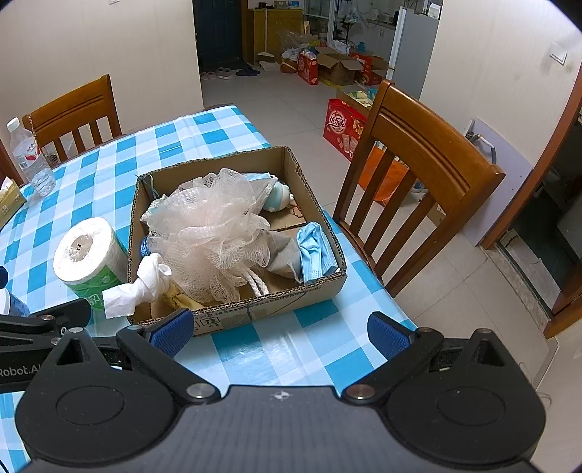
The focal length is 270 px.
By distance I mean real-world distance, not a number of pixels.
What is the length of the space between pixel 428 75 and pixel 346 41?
285.1 centimetres

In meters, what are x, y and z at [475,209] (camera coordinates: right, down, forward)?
(0.365, -0.076, 0.417)

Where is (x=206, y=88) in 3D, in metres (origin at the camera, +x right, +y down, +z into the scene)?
(-0.837, -1.769, 2.513)

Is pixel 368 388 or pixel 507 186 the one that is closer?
pixel 368 388

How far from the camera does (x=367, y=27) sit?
306.7cm

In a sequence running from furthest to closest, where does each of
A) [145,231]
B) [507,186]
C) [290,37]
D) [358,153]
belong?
[290,37]
[507,186]
[358,153]
[145,231]

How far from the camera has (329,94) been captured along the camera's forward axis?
244.9cm

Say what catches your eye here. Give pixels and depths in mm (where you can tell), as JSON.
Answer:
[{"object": "crumpled blue face mask", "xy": [315, 251], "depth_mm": 326}, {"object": "pale peach mesh bath pouf", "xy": [211, 226]}, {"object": "wooden chair", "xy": [418, 146], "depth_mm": 519}, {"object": "shallow brown cardboard box", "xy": [291, 160], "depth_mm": 403}, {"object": "grey cloth", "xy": [284, 255], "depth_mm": 332}]

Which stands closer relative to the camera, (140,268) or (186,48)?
(140,268)

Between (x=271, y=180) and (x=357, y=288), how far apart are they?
191mm

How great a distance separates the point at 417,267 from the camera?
0.579 meters

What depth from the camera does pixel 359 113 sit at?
1.529 meters

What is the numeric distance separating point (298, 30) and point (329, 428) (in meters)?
4.054

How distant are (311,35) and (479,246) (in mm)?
3371

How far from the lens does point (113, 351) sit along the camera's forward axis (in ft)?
0.265

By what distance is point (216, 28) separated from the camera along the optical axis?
8.630ft

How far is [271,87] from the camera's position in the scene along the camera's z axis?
251.4cm

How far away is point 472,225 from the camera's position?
134.7cm
